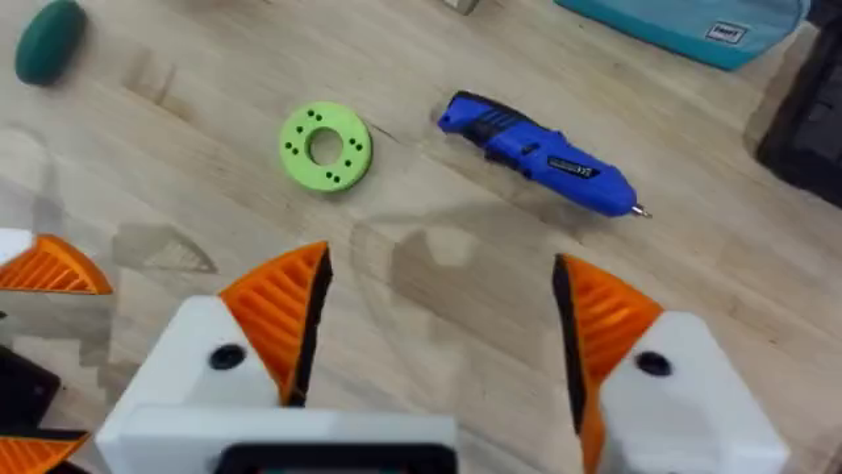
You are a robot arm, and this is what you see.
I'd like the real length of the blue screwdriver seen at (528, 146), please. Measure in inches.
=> 8.0 in
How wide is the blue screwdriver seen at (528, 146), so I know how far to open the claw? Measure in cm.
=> 4.9 cm
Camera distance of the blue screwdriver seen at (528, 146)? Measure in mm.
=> 453 mm
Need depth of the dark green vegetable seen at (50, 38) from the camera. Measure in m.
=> 0.458 m
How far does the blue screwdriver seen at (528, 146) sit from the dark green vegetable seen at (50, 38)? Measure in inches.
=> 18.3 in
